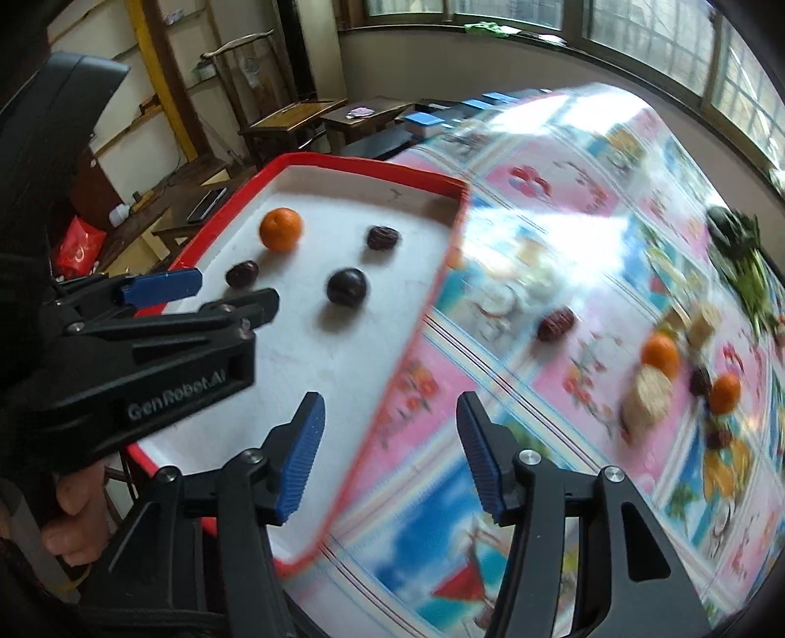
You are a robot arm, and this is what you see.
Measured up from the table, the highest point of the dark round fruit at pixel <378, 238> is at 2.3 centimetres.
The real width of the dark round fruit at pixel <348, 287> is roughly 2.6 centimetres.
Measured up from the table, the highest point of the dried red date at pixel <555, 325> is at 1.7 centimetres.
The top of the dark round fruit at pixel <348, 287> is 2.8 centimetres above the table.
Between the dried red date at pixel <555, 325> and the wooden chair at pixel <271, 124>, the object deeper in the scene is the wooden chair.
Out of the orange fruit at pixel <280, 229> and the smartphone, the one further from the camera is the smartphone.
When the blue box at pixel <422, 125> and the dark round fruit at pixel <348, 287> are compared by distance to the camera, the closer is the dark round fruit.
